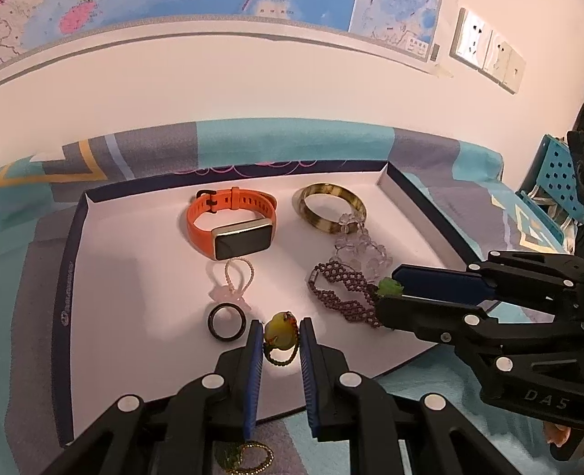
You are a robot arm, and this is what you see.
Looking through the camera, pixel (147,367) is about 0.12 metres away.
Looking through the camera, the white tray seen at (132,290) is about 0.16 metres away.
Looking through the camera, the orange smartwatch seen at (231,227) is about 0.17 metres away.
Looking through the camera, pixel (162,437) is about 0.06 metres away.
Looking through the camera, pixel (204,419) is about 0.06 metres away.
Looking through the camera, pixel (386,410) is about 0.06 metres away.
